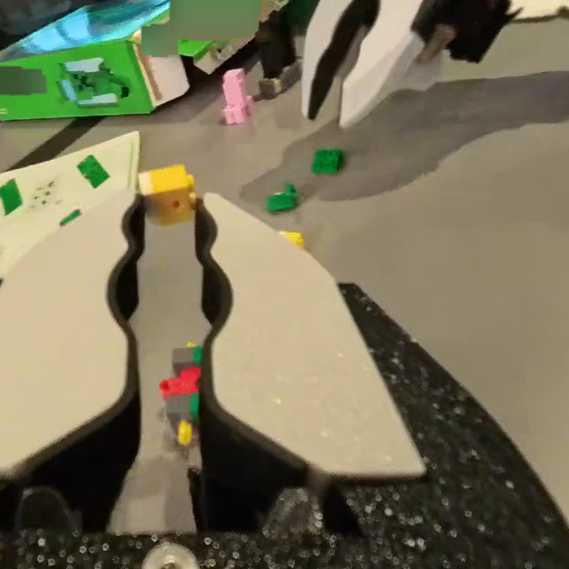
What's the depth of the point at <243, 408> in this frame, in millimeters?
74 mm
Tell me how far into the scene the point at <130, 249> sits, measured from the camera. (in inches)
3.9 in
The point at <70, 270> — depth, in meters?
0.090 m
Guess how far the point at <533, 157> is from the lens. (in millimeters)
305 mm
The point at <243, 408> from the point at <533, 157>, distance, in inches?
11.1 in
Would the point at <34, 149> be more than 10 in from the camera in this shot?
Yes
